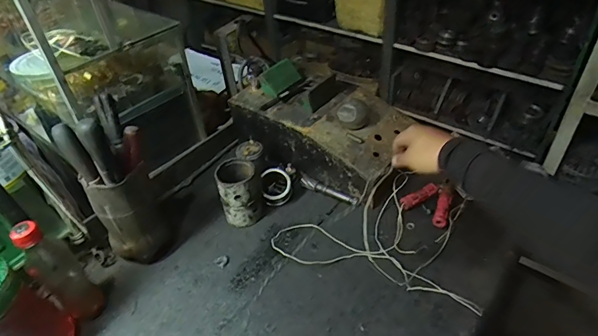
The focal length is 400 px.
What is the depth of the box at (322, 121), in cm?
80.7
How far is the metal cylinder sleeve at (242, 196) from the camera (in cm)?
70.2
